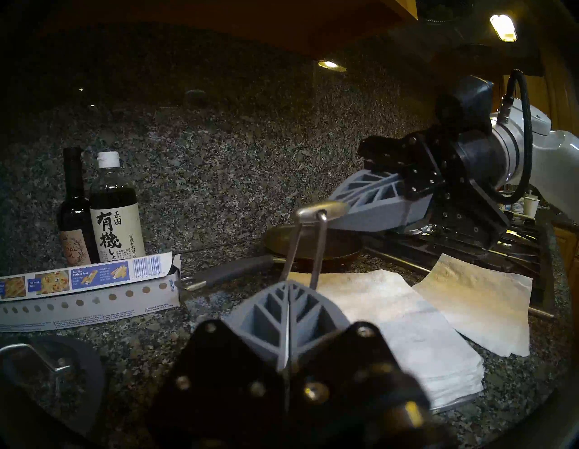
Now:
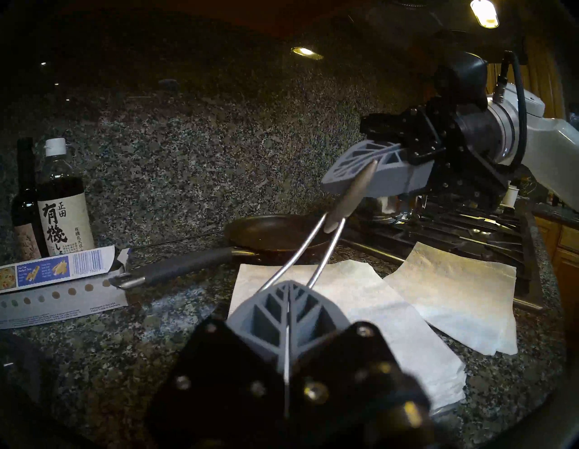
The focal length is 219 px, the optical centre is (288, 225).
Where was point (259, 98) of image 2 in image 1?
[291, 115]
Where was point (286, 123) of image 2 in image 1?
[316, 138]
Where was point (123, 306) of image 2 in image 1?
[175, 306]
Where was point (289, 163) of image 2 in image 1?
[318, 176]
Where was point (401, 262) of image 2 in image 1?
[427, 272]
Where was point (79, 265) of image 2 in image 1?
[139, 269]
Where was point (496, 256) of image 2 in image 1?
[515, 267]
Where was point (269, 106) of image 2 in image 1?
[301, 122]
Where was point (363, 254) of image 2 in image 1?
[390, 264]
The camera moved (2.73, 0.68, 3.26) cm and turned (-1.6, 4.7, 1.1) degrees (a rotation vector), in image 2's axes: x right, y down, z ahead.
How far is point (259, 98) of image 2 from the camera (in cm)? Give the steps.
Same point in image 1: (291, 115)
Lens distortion: too large to triangulate
Depth: about 48.0 cm
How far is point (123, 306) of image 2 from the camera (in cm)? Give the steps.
Same point in image 1: (175, 306)
Lens distortion: too large to triangulate
Depth: about 23.8 cm
